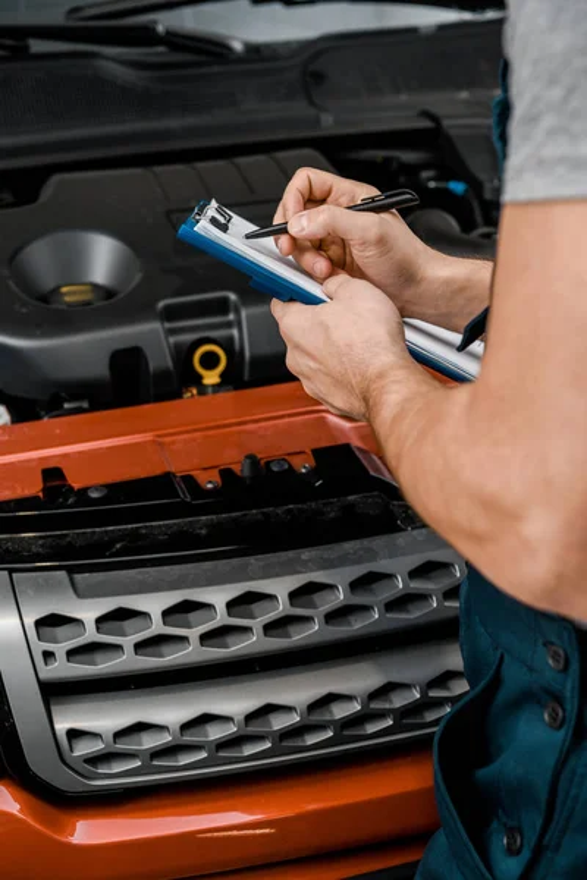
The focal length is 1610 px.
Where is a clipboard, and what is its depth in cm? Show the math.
Position in the image: (307, 291)
Endpoints: (187, 220), (477, 370)
Size in the image = √((477 - 187)² + (370 - 220)²) = 326 px
Actual size ≈ 27.9 cm
Distance from the camera = focal length × actual size / size in the image = 1610 × 27.9 / 326 = 137.8 cm
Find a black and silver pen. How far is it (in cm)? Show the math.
Position in the image: (361, 206)
Endpoints: (245, 236), (416, 195)
Size in the image = √((416 - 245)² + (236 - 195)²) = 176 px
Actual size ≈ 15.1 cm
Distance from the camera = focal length × actual size / size in the image = 1610 × 15.1 / 176 = 138.1 cm
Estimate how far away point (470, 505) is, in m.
1.06
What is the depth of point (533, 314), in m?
0.98
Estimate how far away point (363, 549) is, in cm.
142.4
